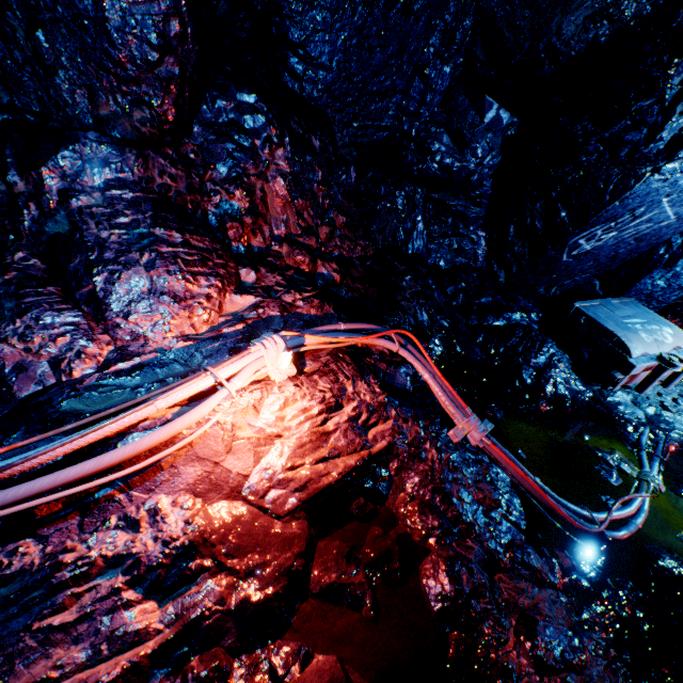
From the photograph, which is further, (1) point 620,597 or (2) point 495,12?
(2) point 495,12

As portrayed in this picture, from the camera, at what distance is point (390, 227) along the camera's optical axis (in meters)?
3.93

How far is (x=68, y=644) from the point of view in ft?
4.88

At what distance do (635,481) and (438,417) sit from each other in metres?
2.12

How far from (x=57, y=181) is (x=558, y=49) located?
158 inches

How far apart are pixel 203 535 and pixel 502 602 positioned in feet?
6.05

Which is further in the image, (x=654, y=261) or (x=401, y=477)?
(x=654, y=261)

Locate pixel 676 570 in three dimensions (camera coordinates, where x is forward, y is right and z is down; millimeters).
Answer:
(2527, 2476, 1694)

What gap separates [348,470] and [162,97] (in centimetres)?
305

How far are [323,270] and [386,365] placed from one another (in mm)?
1204

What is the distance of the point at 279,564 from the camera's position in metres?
1.88

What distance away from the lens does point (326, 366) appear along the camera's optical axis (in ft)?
9.13

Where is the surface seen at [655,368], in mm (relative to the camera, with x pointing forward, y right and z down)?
(4398, 4048, 351)

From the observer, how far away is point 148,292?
247 cm

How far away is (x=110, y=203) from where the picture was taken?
2.50m

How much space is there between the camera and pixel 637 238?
15.4 feet

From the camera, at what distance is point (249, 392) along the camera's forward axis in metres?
2.33

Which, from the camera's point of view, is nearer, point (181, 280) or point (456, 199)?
point (181, 280)

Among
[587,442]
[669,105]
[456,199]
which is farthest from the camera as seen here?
[456,199]

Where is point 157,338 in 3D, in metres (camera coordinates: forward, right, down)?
(2.47, -1.33, -0.02)

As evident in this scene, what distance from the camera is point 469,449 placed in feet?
9.75

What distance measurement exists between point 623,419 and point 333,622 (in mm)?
4174

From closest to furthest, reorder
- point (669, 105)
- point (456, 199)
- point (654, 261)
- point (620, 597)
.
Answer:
point (620, 597) → point (669, 105) → point (456, 199) → point (654, 261)
